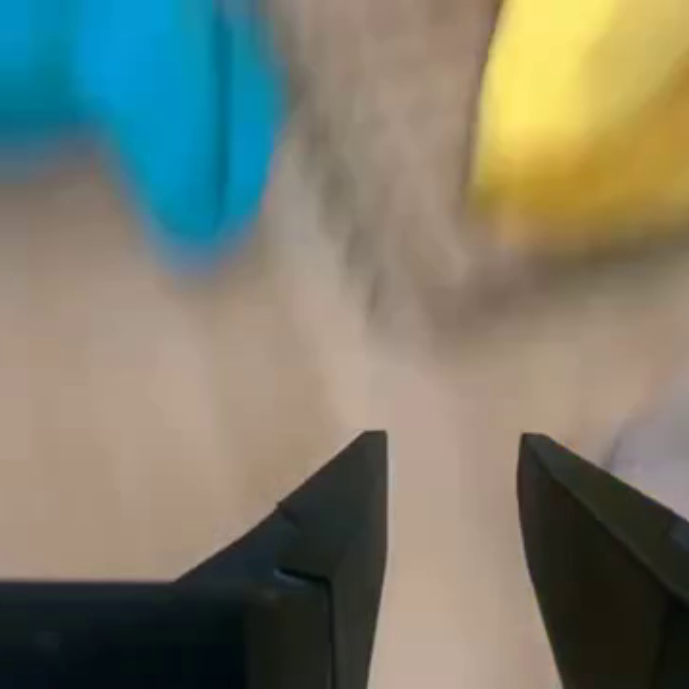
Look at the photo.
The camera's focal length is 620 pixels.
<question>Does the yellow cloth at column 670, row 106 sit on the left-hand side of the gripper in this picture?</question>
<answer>no</answer>
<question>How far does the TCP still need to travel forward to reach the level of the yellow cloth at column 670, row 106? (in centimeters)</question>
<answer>The approach-axis offset between the TCP and the yellow cloth at column 670, row 106 is 16.3 cm.</answer>
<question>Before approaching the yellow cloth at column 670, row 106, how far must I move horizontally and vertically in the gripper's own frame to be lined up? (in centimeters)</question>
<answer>The sideways and vertical offset from the gripper's axis to the yellow cloth at column 670, row 106 is 9.4 cm right and 6.0 cm up.</answer>
